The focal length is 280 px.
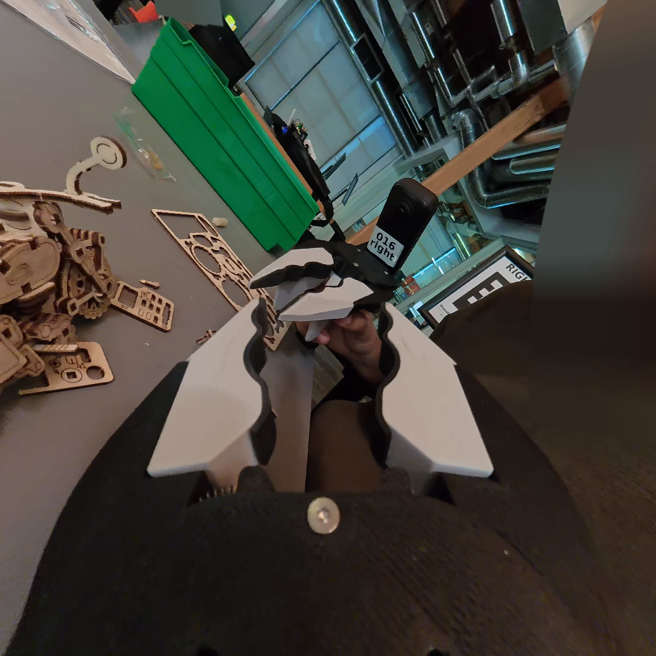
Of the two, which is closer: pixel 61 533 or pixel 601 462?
pixel 61 533

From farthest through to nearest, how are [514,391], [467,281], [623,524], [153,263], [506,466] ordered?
[467,281] > [514,391] > [153,263] > [623,524] > [506,466]

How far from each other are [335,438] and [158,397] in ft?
0.662

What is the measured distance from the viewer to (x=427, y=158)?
4.222 m

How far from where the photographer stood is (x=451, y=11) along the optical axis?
124.55 inches

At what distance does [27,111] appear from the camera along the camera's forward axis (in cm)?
18.8

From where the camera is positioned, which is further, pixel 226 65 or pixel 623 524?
pixel 226 65

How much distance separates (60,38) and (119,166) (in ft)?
1.231

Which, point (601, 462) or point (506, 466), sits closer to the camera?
point (506, 466)

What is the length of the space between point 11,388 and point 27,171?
0.142 metres

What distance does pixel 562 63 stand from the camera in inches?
74.89

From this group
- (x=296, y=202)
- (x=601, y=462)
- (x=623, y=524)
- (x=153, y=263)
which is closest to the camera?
(x=623, y=524)

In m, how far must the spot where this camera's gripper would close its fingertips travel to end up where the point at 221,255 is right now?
0.198

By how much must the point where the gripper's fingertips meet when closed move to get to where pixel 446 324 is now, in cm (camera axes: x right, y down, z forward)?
(16.0, 1.0, 21.9)

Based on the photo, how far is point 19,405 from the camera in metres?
0.101

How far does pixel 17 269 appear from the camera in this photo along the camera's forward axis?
0.281ft

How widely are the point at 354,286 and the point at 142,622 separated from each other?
0.224 m

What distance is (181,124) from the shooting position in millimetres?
376

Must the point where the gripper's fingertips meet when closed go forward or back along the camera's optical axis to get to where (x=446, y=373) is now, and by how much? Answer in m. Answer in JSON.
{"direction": "back", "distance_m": 0.065}

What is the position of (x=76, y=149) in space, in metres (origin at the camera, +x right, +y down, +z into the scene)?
(-0.190, -0.135, 0.208)

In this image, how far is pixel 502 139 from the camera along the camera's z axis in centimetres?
242.1

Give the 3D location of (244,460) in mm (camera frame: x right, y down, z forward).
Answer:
(-20, 32, 67)

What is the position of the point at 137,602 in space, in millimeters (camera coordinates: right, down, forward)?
(-28, 40, 41)

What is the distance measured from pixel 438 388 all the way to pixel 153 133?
0.449 meters

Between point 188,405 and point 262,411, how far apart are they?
0.068 feet

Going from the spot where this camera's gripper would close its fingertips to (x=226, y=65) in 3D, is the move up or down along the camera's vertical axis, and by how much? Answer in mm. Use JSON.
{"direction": "up", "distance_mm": 2322}

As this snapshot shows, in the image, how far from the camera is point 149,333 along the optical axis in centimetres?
16.7
